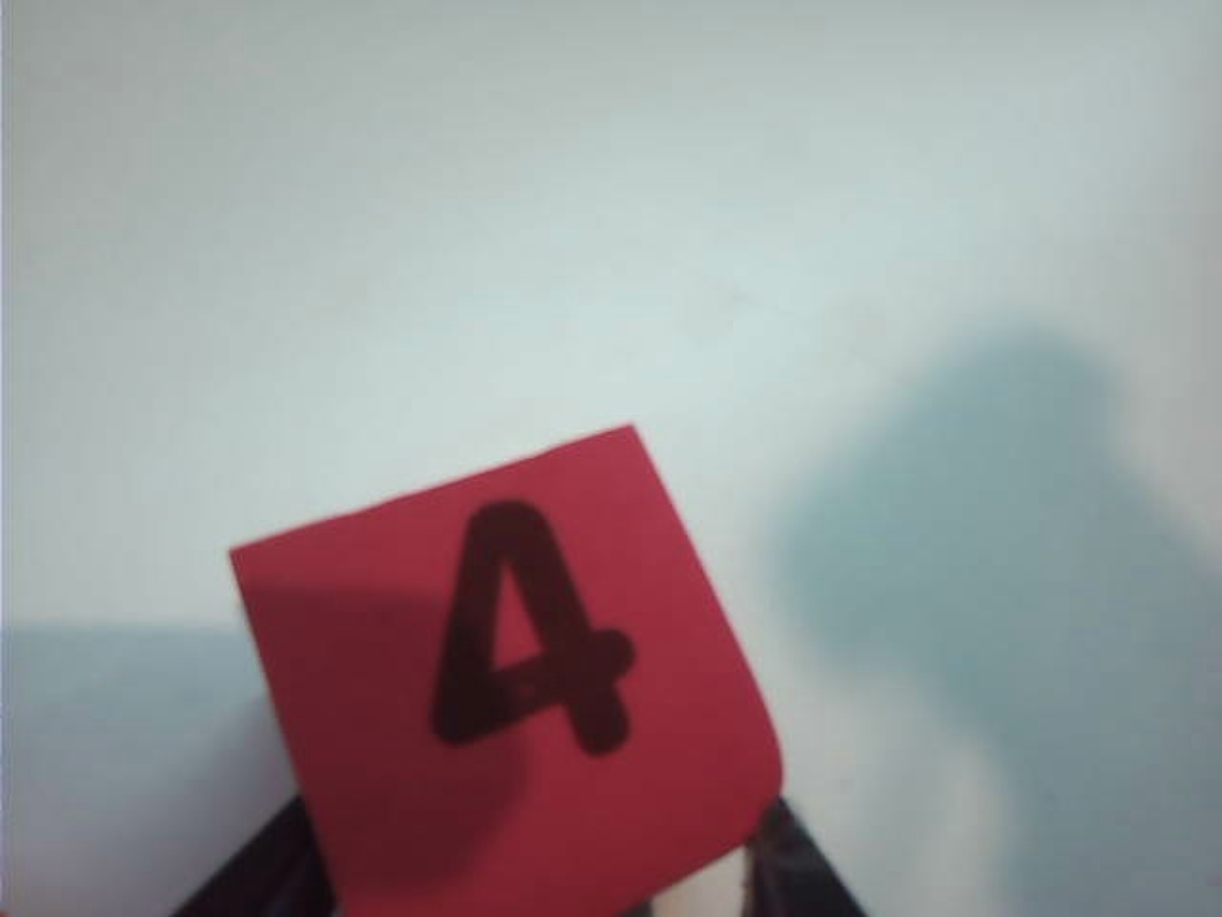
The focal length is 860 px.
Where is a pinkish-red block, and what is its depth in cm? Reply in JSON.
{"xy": [514, 667], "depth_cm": 9.6}
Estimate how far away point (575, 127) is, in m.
0.199
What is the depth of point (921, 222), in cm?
21.0
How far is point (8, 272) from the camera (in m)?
0.156
